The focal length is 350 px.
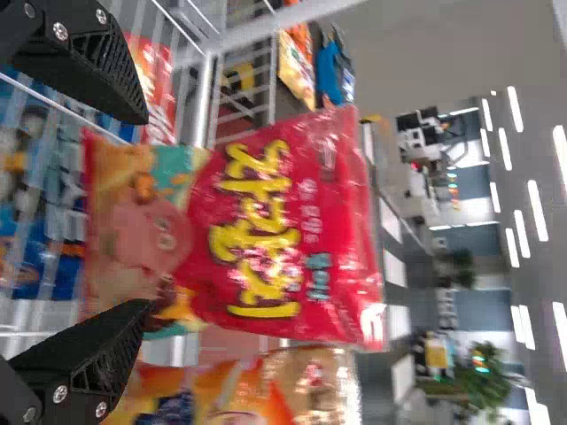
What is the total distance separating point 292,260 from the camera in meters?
0.22

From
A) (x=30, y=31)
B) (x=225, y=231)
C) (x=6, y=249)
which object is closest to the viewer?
(x=30, y=31)

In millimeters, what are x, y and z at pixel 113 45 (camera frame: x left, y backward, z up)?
(60, -120, 57)

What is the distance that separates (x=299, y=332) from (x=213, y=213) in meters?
0.09

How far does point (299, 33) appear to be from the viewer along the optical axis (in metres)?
1.13

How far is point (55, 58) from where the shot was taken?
10.3 centimetres

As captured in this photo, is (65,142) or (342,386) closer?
(342,386)

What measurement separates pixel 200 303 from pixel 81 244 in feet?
0.53

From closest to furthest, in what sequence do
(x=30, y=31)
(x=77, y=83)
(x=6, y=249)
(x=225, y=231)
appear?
1. (x=30, y=31)
2. (x=77, y=83)
3. (x=225, y=231)
4. (x=6, y=249)

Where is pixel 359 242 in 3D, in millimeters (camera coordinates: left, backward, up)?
(-47, -228, -21)

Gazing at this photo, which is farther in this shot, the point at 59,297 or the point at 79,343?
the point at 59,297

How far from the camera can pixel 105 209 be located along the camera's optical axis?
22.9 centimetres

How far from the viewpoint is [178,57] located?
426 mm

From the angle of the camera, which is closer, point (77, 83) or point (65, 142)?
point (77, 83)

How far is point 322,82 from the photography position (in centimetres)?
138.2

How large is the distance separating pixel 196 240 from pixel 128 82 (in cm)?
10.8

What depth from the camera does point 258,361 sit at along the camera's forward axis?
0.22 m

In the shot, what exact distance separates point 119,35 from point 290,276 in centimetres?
15.1

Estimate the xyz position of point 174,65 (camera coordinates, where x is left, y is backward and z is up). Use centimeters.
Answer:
(13.5, -41.8, 17.4)

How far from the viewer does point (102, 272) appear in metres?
0.23

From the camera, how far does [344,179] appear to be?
0.769 ft

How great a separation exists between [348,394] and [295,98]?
103.7 cm

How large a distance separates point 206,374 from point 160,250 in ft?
0.29
